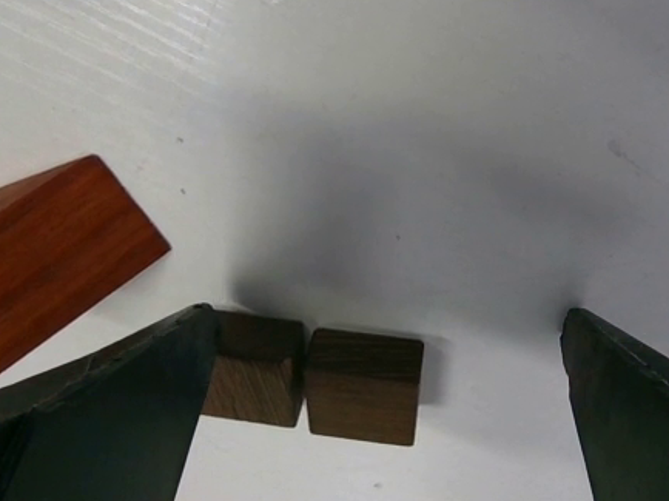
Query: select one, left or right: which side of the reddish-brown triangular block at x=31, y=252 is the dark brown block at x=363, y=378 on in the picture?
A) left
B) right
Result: B
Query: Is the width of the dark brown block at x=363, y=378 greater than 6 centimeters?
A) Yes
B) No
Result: B
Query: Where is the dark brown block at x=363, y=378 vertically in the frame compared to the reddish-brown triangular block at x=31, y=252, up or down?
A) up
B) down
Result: B
